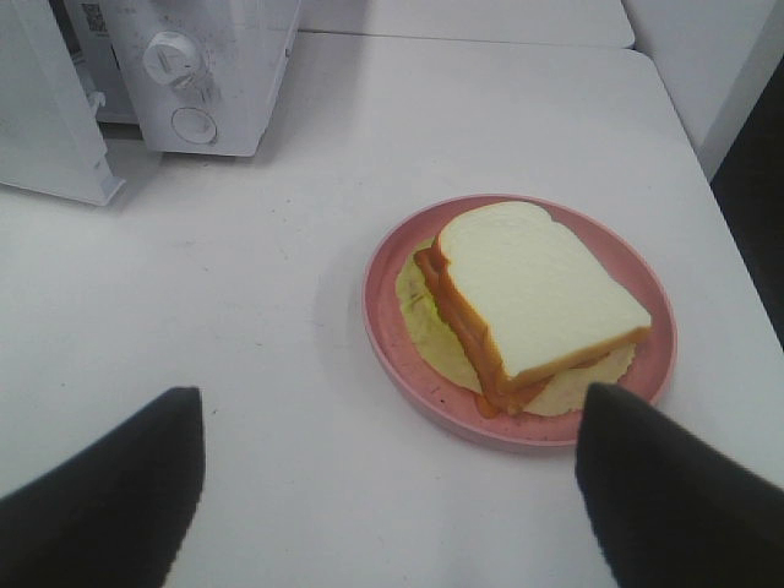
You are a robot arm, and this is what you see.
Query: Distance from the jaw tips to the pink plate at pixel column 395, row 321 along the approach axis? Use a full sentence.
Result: The approach depth from the fingertips to the pink plate at pixel column 395, row 321 is about 27 cm.
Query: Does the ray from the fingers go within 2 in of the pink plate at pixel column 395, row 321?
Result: Nope.
